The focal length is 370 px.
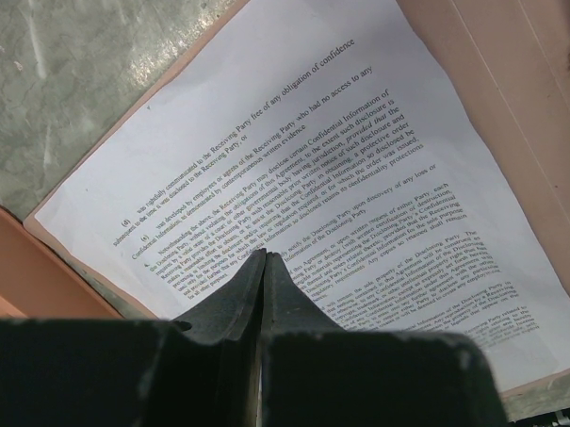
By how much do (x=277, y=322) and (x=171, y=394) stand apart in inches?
1.68

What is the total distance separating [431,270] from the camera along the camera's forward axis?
0.212 metres

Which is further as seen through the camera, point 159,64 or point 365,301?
point 365,301

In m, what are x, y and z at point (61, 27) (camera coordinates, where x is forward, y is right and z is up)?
(0.156, -0.096, 0.080)

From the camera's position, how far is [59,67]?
0.164m

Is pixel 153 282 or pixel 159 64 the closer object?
pixel 159 64

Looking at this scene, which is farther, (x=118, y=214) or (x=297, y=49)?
(x=118, y=214)

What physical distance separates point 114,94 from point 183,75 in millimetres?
35

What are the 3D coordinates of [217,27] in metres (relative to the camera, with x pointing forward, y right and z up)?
(0.154, -0.028, 0.078)

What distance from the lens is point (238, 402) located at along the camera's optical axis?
6.2 centimetres

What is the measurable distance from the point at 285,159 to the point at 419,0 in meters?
0.086

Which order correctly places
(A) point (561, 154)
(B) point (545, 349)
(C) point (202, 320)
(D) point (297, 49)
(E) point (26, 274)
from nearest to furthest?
(C) point (202, 320) → (D) point (297, 49) → (A) point (561, 154) → (E) point (26, 274) → (B) point (545, 349)

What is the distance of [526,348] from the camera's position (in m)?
0.241

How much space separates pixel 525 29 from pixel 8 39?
21.9 centimetres

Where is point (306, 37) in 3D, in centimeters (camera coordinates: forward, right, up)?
(15.3, 0.9, 7.3)

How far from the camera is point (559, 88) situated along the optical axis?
16.1cm

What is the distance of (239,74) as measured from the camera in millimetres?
161

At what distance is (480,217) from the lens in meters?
0.192

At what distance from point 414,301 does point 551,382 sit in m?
0.134

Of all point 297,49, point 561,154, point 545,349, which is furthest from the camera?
point 545,349

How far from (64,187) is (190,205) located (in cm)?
6.7

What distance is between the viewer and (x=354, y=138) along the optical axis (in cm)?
17.4

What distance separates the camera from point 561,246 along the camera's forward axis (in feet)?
0.662
